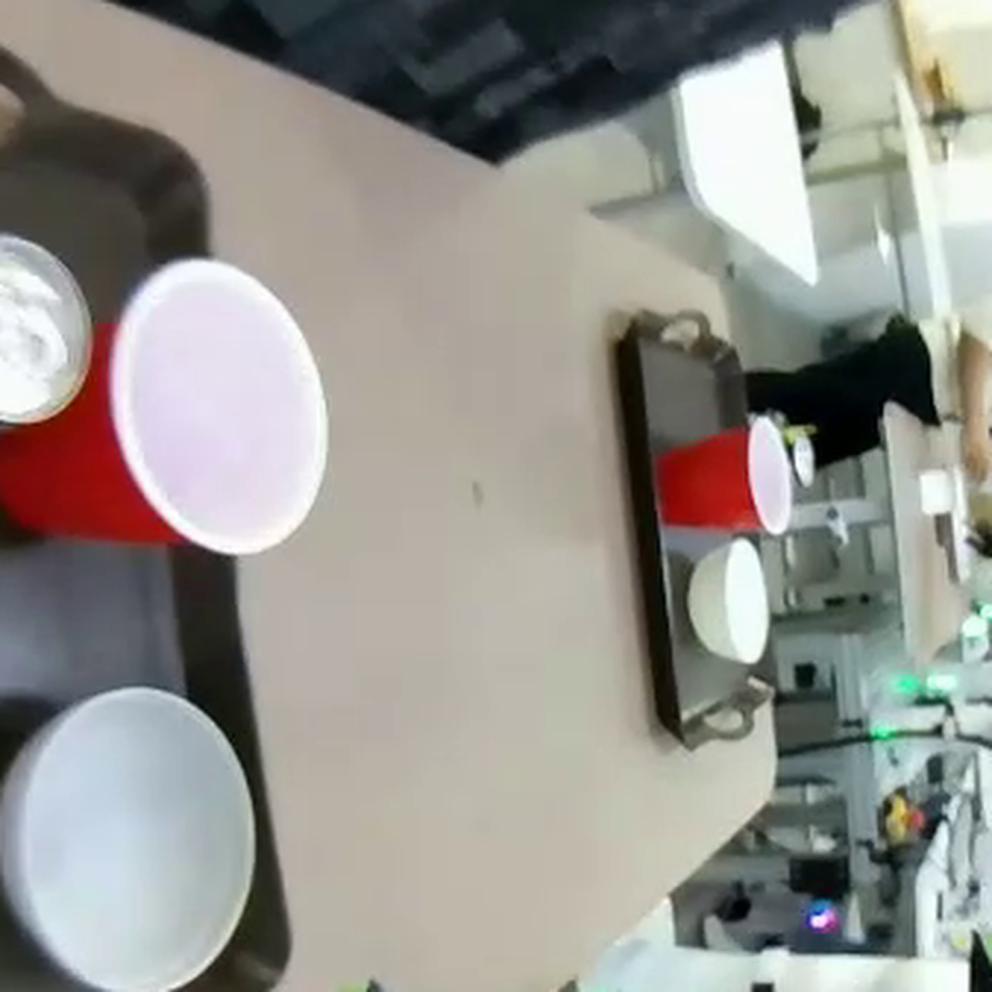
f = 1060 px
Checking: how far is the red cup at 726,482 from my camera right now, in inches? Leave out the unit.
37.8

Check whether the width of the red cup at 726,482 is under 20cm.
Yes

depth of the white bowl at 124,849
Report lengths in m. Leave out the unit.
0.388

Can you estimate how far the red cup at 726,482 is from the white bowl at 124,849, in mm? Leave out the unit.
676

